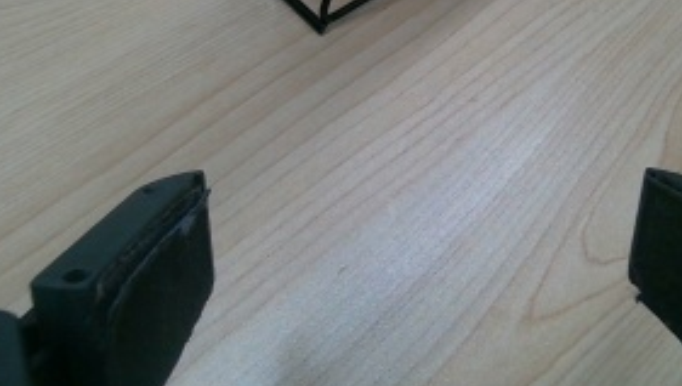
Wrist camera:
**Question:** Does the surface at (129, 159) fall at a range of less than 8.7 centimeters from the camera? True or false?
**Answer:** false

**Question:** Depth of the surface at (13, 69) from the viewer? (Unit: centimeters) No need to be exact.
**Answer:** approx. 21 centimeters

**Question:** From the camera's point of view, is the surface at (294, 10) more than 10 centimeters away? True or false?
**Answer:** true

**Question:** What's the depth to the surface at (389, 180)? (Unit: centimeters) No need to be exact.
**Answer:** approx. 18 centimeters

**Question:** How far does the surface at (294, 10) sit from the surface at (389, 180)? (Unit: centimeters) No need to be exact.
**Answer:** approx. 9 centimeters

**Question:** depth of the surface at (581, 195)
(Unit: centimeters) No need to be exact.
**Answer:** approx. 17 centimeters

